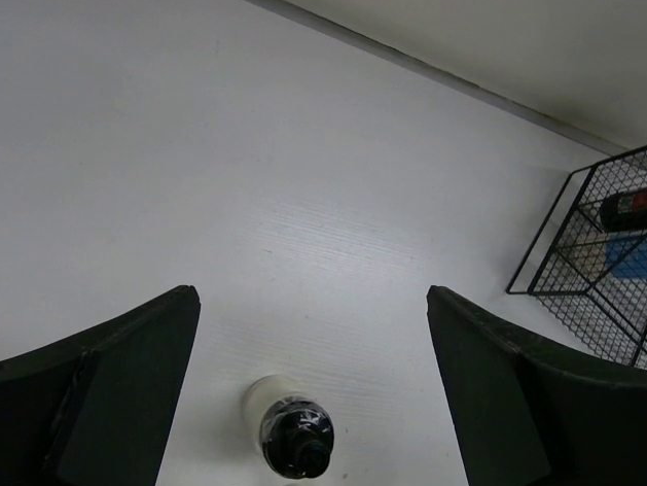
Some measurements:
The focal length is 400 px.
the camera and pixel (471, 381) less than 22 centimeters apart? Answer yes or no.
Yes.
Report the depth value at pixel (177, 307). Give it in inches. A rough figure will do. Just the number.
5
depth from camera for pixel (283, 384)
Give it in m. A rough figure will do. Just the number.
0.39
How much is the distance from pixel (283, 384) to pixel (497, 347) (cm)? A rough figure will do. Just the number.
33
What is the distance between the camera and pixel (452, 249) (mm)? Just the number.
502
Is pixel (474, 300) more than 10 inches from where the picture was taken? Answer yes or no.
Yes.
